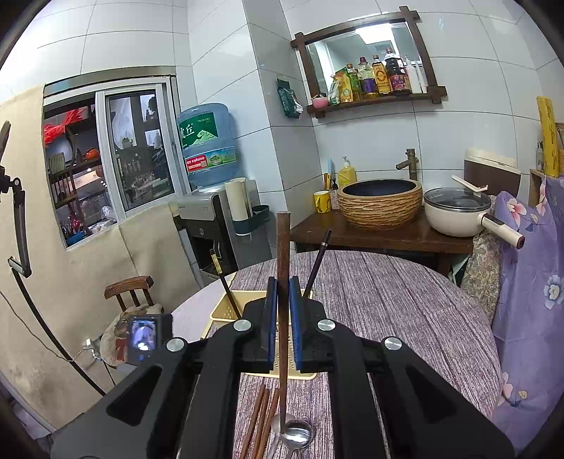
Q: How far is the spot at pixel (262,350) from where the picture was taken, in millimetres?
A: 67 millimetres.
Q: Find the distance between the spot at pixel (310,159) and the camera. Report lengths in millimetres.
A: 1158 millimetres.
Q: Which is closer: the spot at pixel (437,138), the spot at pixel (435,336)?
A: The spot at pixel (435,336).
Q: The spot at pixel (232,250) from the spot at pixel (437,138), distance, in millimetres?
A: 1142 millimetres.
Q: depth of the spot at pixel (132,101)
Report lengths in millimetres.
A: 812 millimetres.
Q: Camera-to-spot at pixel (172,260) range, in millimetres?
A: 1039 millimetres.
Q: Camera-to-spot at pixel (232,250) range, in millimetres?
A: 963 millimetres.
